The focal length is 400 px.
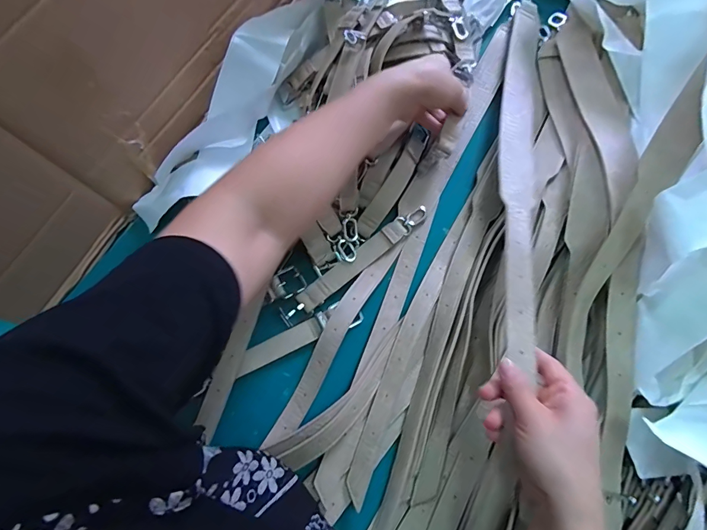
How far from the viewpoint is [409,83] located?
1.216 feet

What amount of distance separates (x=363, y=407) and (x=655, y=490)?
286mm

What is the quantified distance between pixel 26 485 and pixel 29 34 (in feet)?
1.24

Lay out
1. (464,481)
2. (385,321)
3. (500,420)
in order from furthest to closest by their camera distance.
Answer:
1. (385,321)
2. (464,481)
3. (500,420)

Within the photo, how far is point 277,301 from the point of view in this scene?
0.46m

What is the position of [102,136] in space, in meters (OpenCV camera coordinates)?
(-0.278, -0.142, 0.438)

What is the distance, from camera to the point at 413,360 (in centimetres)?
43.9

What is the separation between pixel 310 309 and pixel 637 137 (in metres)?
0.41

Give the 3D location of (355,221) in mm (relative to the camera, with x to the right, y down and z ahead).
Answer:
(3, -51, 468)

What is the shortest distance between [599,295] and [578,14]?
0.41 meters

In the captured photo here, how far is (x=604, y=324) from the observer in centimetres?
39.8

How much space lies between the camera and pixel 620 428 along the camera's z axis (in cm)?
37.7

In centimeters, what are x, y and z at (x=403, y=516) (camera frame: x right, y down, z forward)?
(5.1, 25.6, 40.3)

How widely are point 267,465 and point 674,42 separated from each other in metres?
0.56

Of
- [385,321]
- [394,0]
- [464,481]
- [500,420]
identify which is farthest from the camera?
[394,0]

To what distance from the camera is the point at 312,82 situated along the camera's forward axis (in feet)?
1.66

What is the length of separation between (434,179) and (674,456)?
372 millimetres

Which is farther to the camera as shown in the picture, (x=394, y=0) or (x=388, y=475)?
(x=394, y=0)

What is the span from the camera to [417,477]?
1.325 feet

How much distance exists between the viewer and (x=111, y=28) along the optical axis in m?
0.39

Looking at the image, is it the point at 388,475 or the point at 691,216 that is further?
the point at 388,475

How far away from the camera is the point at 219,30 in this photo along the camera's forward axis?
1.603 ft
